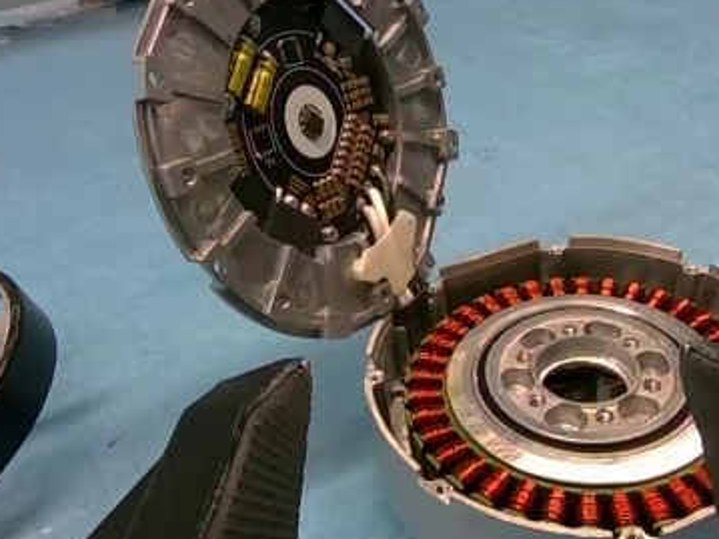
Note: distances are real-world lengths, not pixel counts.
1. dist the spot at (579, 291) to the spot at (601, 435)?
4.7 centimeters
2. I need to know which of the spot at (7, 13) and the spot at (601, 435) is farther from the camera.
The spot at (7, 13)
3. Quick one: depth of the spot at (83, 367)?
22.2 centimeters
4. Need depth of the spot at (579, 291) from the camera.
18.2 centimeters
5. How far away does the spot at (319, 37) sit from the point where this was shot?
16.6 centimeters
